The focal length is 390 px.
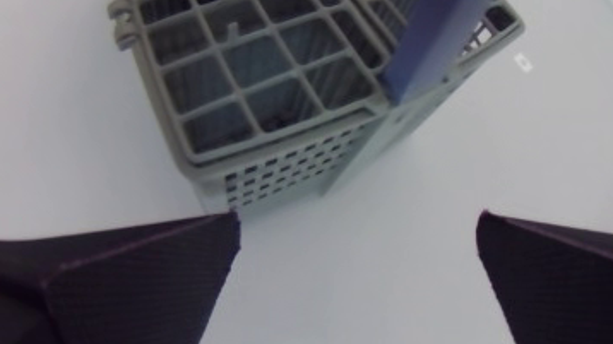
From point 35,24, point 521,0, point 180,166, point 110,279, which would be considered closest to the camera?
point 110,279

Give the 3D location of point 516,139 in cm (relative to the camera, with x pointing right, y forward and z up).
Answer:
(15.9, 26.5, 2.2)

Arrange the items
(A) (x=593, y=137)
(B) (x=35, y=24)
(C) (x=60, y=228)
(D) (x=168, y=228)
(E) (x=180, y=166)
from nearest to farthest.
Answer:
(D) (x=168, y=228) < (E) (x=180, y=166) < (C) (x=60, y=228) < (B) (x=35, y=24) < (A) (x=593, y=137)

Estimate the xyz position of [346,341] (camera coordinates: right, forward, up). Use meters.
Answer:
(0.019, 0.202, -0.095)

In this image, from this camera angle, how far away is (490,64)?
28.6 centimetres

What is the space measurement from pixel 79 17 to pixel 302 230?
220 mm

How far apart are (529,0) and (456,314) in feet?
1.063

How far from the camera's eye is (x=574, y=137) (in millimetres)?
278

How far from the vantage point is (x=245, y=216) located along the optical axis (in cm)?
21.6

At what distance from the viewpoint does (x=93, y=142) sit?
21.3cm

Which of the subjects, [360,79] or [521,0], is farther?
[521,0]

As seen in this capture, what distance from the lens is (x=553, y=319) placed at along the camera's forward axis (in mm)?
62

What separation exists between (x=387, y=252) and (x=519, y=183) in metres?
0.117

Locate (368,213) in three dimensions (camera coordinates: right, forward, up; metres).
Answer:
(0.037, 0.229, -0.025)

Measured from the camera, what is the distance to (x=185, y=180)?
0.712 ft

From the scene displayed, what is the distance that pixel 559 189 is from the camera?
0.258 meters

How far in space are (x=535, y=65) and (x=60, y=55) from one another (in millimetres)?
387

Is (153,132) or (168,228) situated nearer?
(168,228)

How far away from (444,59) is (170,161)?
166 millimetres

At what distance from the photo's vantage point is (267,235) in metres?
0.215

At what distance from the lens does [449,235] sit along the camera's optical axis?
0.232 metres

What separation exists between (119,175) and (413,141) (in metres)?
0.186

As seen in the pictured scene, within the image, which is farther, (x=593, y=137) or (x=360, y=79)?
(x=593, y=137)
